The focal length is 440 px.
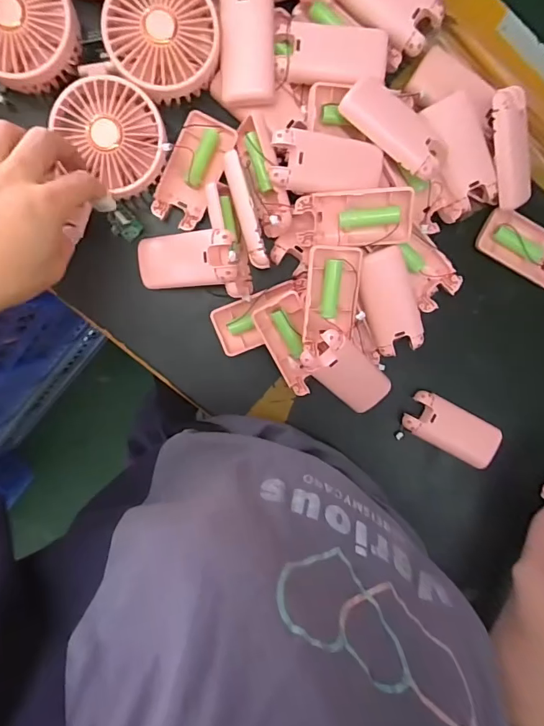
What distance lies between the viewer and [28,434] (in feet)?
3.506

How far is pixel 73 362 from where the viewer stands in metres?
1.026

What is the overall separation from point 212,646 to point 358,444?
0.266 metres

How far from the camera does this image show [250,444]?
1.171 ft

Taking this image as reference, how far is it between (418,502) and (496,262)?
240mm

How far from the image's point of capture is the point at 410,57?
0.379 metres

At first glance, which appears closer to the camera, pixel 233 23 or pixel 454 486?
pixel 233 23

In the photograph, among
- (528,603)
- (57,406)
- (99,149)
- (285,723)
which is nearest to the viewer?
(285,723)

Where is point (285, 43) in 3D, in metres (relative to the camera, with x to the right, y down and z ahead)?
(0.011, -0.262, 0.358)

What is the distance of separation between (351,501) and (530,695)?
0.251 m

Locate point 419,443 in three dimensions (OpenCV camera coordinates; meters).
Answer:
(0.143, 0.078, 0.421)

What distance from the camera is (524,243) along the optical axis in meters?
0.401

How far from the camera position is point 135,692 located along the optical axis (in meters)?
0.192

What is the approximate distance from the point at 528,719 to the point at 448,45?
23.26 inches

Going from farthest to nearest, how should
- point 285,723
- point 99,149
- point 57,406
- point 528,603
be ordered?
point 57,406 > point 528,603 > point 99,149 > point 285,723

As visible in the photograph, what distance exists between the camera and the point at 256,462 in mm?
343

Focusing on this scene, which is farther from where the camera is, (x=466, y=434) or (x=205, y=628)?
(x=466, y=434)

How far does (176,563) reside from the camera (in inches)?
9.54

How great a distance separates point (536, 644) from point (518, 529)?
9.6 centimetres

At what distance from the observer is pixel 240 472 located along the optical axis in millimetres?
327

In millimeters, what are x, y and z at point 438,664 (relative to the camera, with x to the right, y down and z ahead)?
(103, 186, 270)

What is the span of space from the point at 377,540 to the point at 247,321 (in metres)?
0.210

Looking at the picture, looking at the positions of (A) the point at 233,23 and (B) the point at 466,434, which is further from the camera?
(B) the point at 466,434
